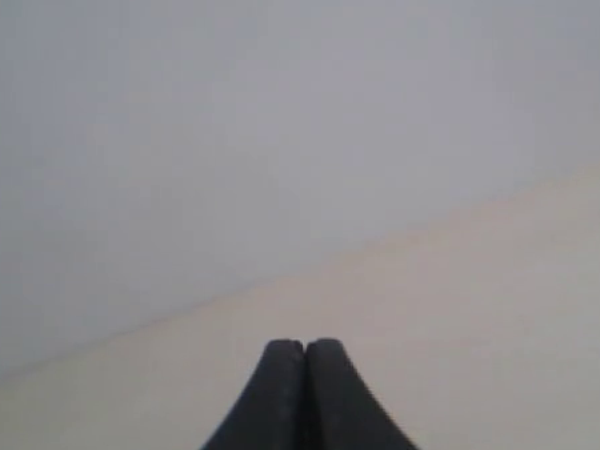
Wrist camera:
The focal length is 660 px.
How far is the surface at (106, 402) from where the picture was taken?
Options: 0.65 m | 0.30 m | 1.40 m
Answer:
0.65 m
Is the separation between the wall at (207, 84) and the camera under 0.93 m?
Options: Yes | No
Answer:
Yes
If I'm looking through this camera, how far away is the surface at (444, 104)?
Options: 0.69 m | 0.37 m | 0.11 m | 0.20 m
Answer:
0.69 m
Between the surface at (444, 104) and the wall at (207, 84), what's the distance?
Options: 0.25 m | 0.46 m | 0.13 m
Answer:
0.25 m
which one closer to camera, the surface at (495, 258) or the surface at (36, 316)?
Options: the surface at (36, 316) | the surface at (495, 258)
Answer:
the surface at (495, 258)
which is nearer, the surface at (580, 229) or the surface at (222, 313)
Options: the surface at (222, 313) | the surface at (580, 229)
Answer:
the surface at (580, 229)
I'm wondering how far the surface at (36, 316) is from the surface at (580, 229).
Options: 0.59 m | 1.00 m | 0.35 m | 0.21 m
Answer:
0.59 m
